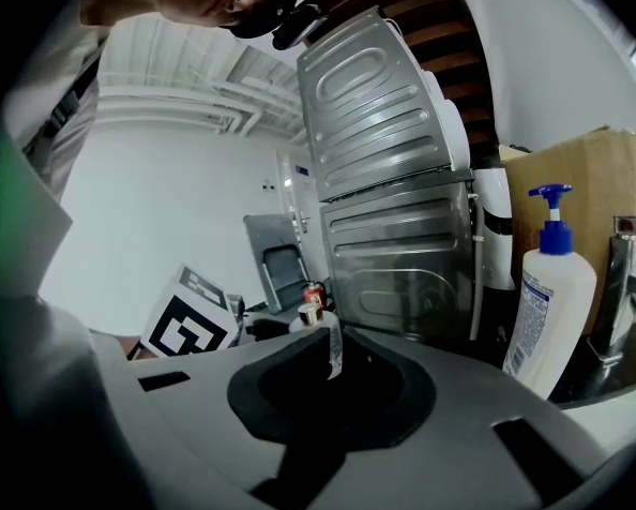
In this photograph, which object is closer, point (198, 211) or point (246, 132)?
point (198, 211)

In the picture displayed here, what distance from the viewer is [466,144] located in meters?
0.28

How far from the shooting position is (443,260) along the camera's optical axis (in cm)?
36.4

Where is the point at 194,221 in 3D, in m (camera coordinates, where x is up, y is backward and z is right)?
(0.318, -1.374, -1.215)

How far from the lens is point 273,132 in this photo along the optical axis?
2.03 metres

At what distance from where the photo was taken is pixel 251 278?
1.76m

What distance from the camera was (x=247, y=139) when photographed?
1.77 meters

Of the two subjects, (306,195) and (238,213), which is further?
(306,195)

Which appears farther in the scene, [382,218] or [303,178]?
[303,178]

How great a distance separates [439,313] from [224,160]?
2260 mm

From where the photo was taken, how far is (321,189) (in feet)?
1.93

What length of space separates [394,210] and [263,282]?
4.929 ft

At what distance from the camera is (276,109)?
158.8cm

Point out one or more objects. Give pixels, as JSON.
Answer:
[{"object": "bottle", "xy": [312, 319]}]

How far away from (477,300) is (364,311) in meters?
0.38

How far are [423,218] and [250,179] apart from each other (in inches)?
78.84

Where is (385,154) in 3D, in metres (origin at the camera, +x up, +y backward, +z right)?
(0.296, -0.401, 0.196)

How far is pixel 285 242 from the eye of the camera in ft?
6.28
